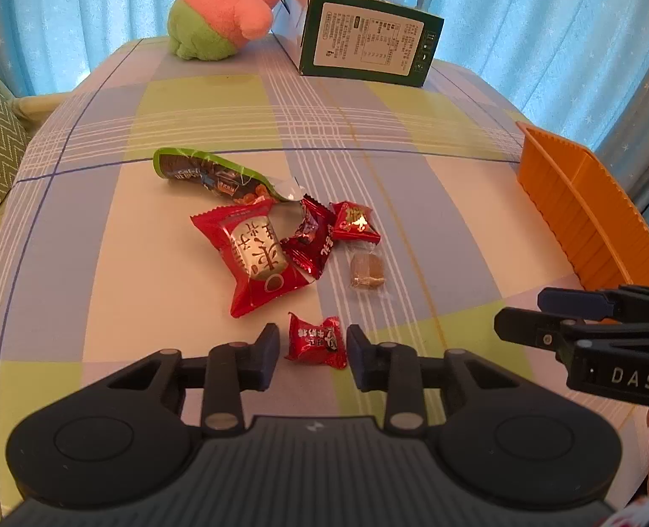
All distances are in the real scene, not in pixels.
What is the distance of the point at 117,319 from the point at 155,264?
45 millimetres

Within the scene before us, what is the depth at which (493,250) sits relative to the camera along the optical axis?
0.833 ft

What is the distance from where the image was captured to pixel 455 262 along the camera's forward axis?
0.773 feet

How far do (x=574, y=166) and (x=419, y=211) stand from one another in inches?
13.17

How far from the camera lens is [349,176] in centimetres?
26.8

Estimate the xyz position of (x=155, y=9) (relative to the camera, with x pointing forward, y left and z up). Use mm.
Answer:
(504, 415, 628)

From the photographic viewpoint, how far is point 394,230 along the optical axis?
0.794ft

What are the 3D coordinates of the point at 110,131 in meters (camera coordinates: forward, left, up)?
(0.249, 0.219, 0.135)

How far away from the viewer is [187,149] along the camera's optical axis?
19.6 centimetres

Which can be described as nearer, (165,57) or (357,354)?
(357,354)

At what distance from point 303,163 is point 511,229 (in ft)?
0.699

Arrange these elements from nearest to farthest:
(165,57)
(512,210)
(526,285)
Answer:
(526,285) → (512,210) → (165,57)

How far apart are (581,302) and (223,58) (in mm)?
497

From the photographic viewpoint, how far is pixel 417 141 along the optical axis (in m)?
0.328

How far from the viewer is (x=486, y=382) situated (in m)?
0.079

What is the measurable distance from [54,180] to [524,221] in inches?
18.57

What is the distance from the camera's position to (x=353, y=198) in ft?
0.831

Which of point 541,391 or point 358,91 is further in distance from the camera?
point 358,91

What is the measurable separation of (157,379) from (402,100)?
0.430 metres

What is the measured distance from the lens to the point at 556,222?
281 mm

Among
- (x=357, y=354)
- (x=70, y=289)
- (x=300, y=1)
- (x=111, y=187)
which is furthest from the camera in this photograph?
(x=300, y=1)

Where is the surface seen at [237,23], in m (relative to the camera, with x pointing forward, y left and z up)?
(0.319, 0.113, 0.317)

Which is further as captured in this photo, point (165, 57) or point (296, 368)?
point (165, 57)
